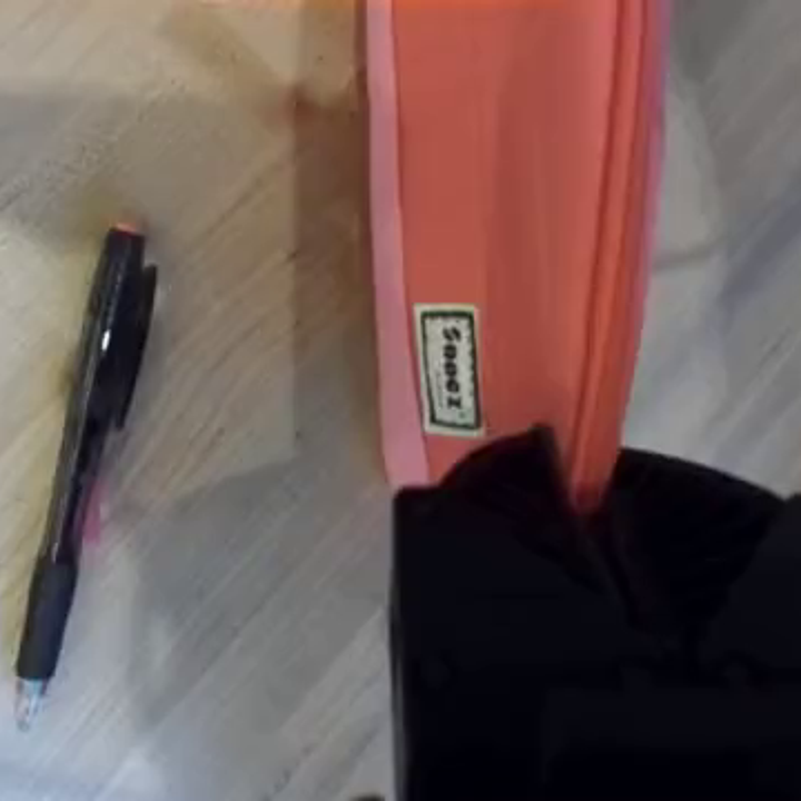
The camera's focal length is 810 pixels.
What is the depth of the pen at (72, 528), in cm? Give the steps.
Actual span ≈ 14.2 cm
Opposite edges: (33, 713), (136, 232)
Span in the image = sqrt((136 - 33)^2 + (713 - 232)^2) = 492 px
Depth = focal length * actual span / span in the image = 810 * 14.2 / 492 = 23.4 cm
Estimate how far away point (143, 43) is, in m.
0.224
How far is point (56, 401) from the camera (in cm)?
22.8
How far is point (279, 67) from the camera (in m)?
0.238
